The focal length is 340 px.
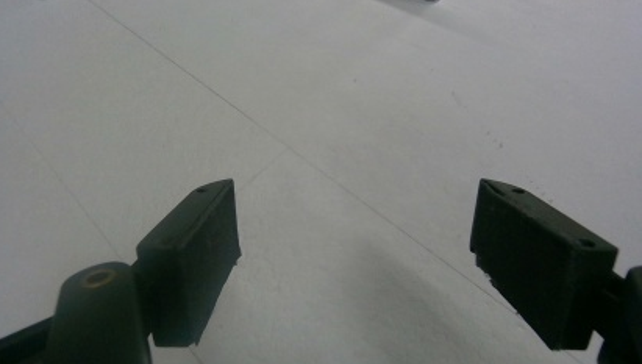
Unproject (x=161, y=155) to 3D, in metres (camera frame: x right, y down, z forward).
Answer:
(-0.085, -0.014, 0.182)

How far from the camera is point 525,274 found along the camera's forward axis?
3.07 inches

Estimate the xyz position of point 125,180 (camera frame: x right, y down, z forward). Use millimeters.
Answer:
(-101, -1, 175)

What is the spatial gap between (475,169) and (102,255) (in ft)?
0.595

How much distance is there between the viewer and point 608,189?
159 millimetres

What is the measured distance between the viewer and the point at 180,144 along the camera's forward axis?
18.5 centimetres

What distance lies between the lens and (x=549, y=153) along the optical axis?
0.559 ft

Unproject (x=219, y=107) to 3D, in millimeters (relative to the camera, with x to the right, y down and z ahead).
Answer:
(-59, -44, 199)

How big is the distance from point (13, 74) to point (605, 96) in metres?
0.366

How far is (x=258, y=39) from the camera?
0.229 metres

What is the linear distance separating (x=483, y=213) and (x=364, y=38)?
0.554ft

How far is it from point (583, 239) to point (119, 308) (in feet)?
0.283

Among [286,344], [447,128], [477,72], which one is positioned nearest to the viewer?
[286,344]

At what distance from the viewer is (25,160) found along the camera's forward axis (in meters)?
0.185

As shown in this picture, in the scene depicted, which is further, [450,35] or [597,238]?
[450,35]

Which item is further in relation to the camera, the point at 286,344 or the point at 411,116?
the point at 411,116

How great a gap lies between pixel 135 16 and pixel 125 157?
0.438ft

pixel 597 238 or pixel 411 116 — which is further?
pixel 411 116

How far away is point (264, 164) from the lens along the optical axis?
17.6cm

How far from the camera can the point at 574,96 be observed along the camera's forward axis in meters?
0.190

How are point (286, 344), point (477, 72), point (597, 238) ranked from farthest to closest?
1. point (477, 72)
2. point (286, 344)
3. point (597, 238)

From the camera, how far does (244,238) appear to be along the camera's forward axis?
15.5 centimetres

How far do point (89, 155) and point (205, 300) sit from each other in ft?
0.503
